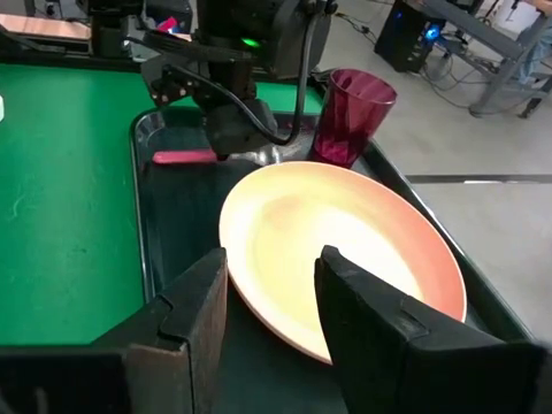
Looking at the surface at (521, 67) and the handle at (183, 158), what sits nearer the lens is the handle at (183, 158).
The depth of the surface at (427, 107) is 10.8 feet.
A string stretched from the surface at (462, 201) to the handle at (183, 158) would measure 7.5 feet.
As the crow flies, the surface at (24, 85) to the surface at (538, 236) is 8.7 feet.
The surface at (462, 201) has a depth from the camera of 7.8 feet.
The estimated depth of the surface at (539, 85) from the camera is 12.0 feet.
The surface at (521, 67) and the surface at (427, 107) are 3.0 feet apart.
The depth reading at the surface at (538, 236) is 7.6 feet.
